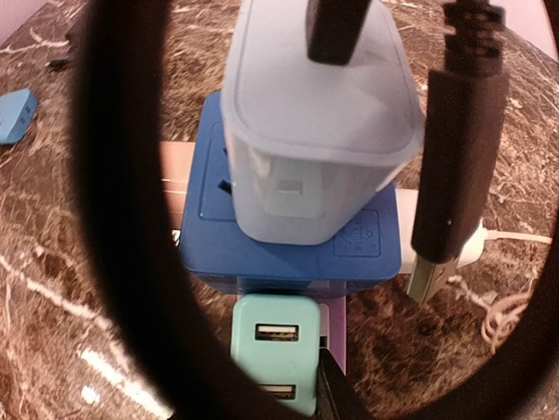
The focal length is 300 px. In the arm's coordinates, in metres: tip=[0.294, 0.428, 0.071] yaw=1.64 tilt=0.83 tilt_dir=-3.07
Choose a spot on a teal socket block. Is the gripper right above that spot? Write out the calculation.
Teal socket block: at (276, 327)
Spot straight below the gripper: (272, 363)
Gap right in the picture ≈ 0.001 m
Gap up in the picture ≈ 0.013 m
Picture right, in the arm's axes = (cos(yaw), sin(yaw)) = (cos(1.64), sin(1.64)) = (-0.069, 0.998)
Picture up, in the arm's axes = (-sin(yaw), cos(yaw)) = (-0.998, -0.069)
Move = gap right * picture right + gap up * picture up = 0.001 * (-0.069, 0.998) + 0.013 * (-0.998, -0.069) = (-0.013, 0.000) m
Goal = tip + move = (0.294, 0.428) + (-0.013, 0.000) = (0.281, 0.428) m
Distance to move = sqrt((-0.013)^2 + 0.000^2) = 0.013 m
Lined up (within 0.02 m)? 0.013 < 0.02, so yes
